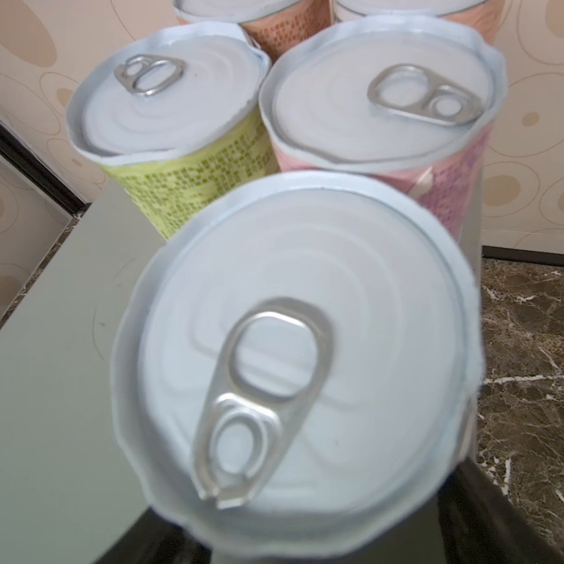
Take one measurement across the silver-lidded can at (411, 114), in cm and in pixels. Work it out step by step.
Real size ~ 7.4 cm
Endpoints: (273, 67), (487, 140)
Size in the image = sqrt((487 - 273)**2 + (140 - 67)**2) = 226 px
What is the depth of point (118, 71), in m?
0.125
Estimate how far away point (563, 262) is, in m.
0.525
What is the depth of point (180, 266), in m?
0.077
